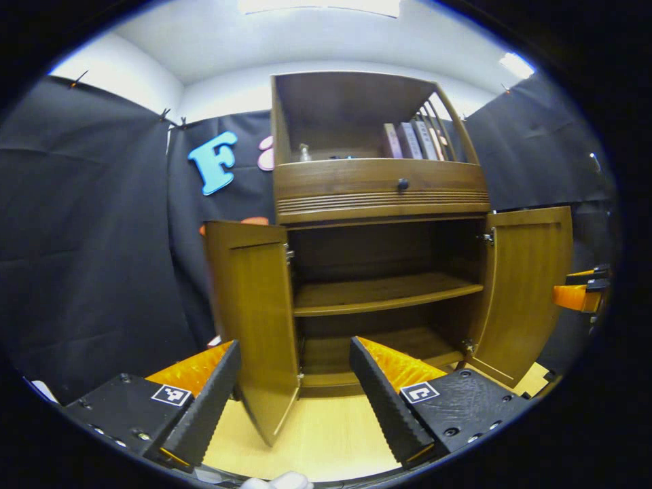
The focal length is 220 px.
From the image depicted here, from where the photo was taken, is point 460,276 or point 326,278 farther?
point 326,278

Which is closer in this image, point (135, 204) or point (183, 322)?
point (135, 204)

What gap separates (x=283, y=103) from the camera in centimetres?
58.6

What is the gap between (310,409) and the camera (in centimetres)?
46.2

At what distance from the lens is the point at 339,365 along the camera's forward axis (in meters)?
0.56

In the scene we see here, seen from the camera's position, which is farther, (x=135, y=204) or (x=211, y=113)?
(x=211, y=113)

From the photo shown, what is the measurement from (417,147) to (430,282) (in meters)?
0.50

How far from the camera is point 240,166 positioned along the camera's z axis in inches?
33.80

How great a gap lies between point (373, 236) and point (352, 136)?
0.47 m

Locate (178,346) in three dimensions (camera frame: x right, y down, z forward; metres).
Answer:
(-0.631, 0.514, 0.688)

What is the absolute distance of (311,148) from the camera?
0.80 meters

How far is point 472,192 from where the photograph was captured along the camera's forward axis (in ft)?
1.46

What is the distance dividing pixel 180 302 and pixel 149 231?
380mm

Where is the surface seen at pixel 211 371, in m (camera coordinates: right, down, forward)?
(-0.060, 0.080, 0.087)

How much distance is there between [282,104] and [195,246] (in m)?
0.74

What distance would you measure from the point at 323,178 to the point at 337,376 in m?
0.58

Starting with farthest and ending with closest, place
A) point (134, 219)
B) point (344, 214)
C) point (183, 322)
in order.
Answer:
1. point (183, 322)
2. point (134, 219)
3. point (344, 214)

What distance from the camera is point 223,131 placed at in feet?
2.76

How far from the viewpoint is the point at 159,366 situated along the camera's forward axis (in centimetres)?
54.6

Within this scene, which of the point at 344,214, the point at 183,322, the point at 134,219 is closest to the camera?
the point at 344,214

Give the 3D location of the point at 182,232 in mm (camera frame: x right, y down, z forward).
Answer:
(-624, -63, 799)

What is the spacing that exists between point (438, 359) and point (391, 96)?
979 mm

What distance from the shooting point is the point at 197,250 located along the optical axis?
0.83 m
